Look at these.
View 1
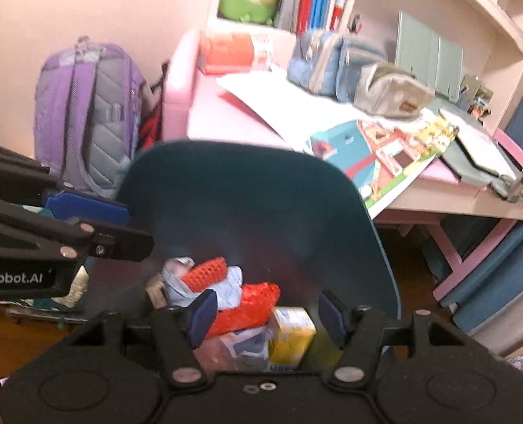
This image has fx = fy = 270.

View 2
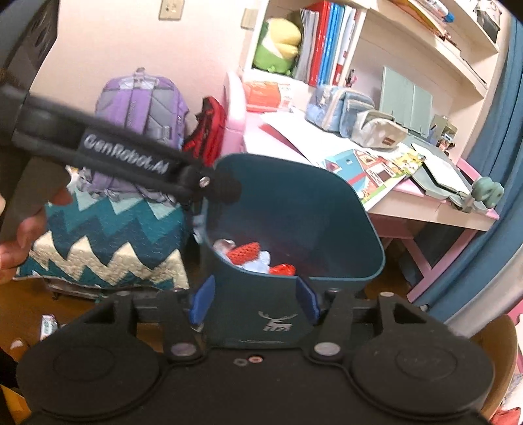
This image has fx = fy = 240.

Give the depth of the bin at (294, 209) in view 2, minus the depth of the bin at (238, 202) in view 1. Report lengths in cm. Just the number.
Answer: 11.3
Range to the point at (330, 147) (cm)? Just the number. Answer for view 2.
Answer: 42.8
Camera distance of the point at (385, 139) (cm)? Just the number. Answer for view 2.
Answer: 48.4
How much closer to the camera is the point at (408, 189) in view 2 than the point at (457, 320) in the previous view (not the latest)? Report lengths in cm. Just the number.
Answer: 49.8
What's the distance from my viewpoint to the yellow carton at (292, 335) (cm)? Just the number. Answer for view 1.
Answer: 29.4
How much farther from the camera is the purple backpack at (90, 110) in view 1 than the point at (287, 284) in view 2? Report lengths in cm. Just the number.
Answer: 35.3
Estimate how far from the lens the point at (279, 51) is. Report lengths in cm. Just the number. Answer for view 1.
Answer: 53.3
